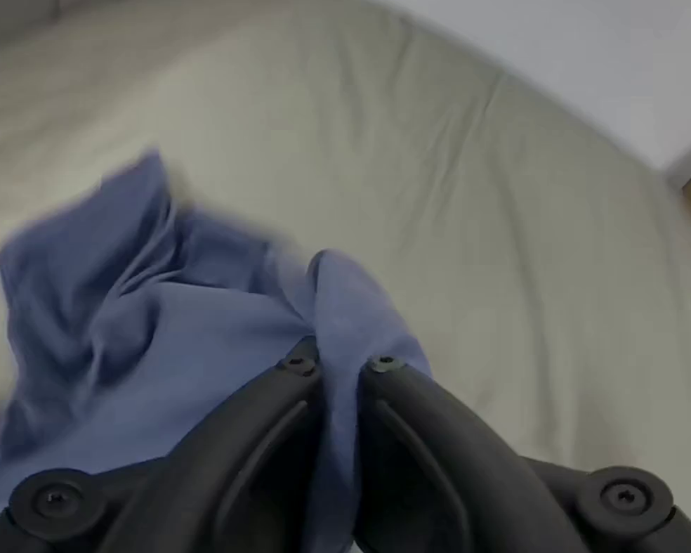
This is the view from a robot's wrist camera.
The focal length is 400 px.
Find the depth of point (100, 336). Say it as you would aloud.

Twenty-three centimetres

Find the depth of point (123, 208). Say it as you would aloud.

Twenty-eight centimetres

Find the depth of point (590, 349). Say it as you would aloud.

Forty-one centimetres

Find the depth of point (449, 363). Say it as you would aloud.

Thirty-four centimetres

Find the depth of point (304, 171). Say it as you would aloud.

Forty centimetres

Find the depth of point (653, 204). Say it as you would aloud.

Seventy-seven centimetres

What's the straight distance from point (100, 272) over to point (123, 208)? Say it as you would aloud.

Six centimetres

What distance separates point (100, 272) from the camera? Say it as you would aloud.

Twenty-five centimetres

